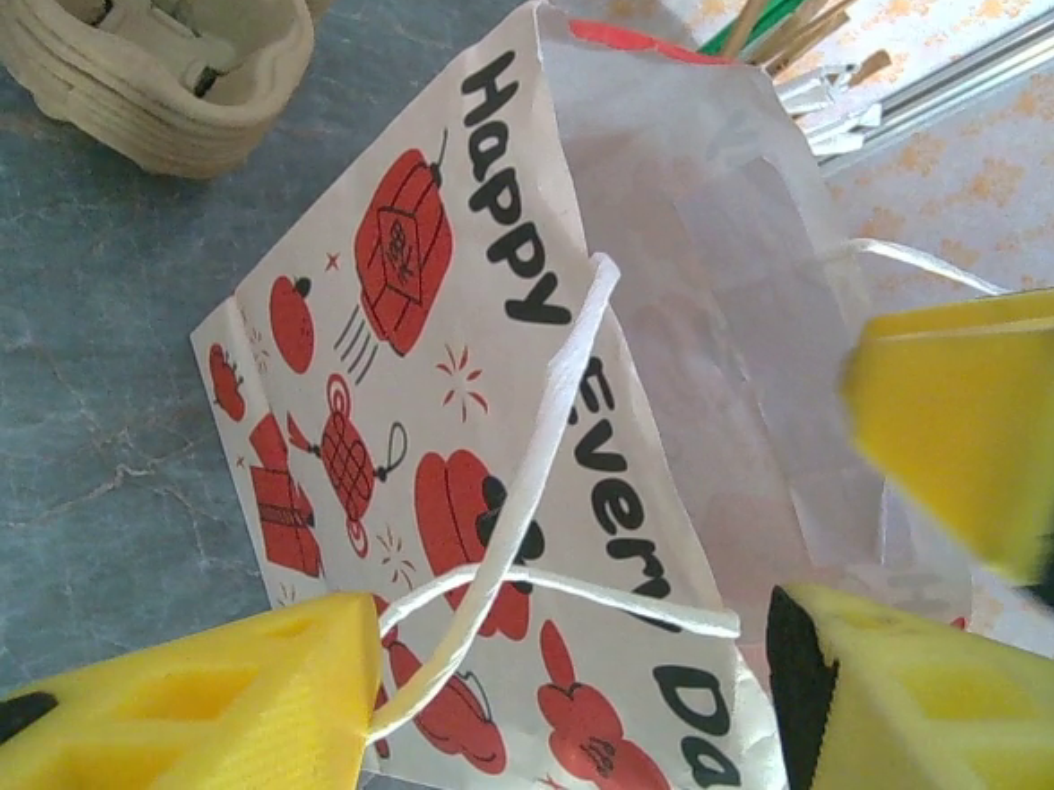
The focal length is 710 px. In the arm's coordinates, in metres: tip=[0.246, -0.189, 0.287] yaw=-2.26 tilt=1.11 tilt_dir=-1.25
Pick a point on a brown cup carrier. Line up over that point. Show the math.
Brown cup carrier: pixel (172, 47)
Where the gripper would land: (67, 654)
Gap right in the picture ≈ -0.030 m (measured in the arm's xy plane; from this camera angle, the point appears right of the landing spot)
Gap up in the picture ≈ 0.260 m
Picture right, in the arm's axes = (cos(yaw), sin(yaw)) = (cos(-2.26), sin(-2.26)) = (-0.636, -0.772)
Picture up, in the arm's axes = (-sin(yaw), cos(yaw)) = (0.772, -0.636)
Move = gap right × picture right + gap up × picture up = -0.030 × (-0.636, -0.772) + 0.260 × (0.772, -0.636) = (0.220, -0.142) m
Goal = tip + move = (0.246, -0.189) + (0.220, -0.142) = (0.466, -0.331) m
Length of the move = √(0.220² + (-0.142)²) = 0.262 m
Lined up before moving (within 0.02 m)? 0.262 ≥ 0.02, so no
